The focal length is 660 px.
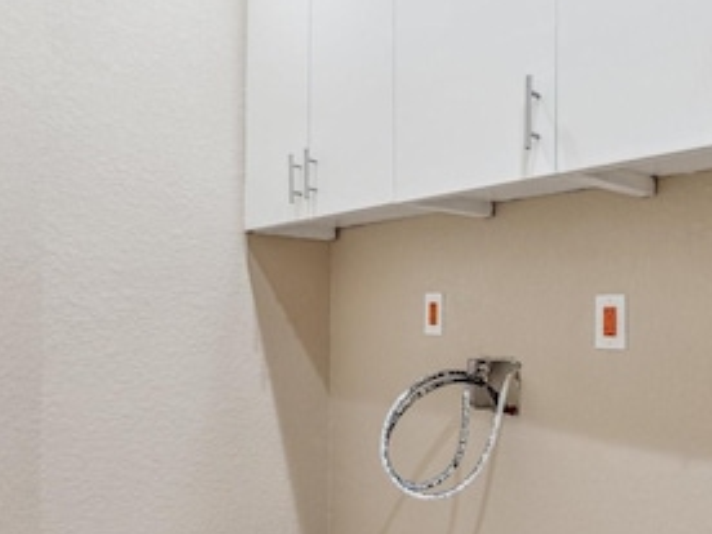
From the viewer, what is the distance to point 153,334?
1.98m

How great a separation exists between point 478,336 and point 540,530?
19.4 inches

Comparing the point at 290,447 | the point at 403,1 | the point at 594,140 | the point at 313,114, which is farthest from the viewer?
the point at 290,447

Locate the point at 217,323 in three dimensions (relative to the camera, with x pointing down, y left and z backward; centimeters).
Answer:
(18, 38, -208)

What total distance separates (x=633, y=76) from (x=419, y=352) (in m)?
1.05

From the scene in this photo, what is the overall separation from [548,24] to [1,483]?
1.57 m

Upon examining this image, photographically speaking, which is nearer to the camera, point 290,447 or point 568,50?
point 568,50

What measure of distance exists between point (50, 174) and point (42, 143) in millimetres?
75

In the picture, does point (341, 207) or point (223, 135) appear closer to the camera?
point (341, 207)

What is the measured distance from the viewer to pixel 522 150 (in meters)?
1.20

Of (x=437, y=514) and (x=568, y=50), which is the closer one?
(x=568, y=50)

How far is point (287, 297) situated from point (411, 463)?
68cm

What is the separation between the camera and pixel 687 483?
1.16 m

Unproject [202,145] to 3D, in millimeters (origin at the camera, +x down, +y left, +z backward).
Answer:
(-346, 418, -2092)

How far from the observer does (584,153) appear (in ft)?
3.57

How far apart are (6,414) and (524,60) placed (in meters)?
1.42

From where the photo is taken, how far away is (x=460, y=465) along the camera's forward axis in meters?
1.70

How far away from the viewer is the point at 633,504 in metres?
1.25

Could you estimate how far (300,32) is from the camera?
189cm

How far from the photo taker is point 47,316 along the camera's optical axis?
72.3 inches

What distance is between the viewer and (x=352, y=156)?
1.66 meters

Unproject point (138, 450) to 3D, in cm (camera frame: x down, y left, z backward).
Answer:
(51, 57, -194)

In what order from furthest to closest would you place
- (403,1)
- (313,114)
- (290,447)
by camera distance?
(290,447) > (313,114) > (403,1)
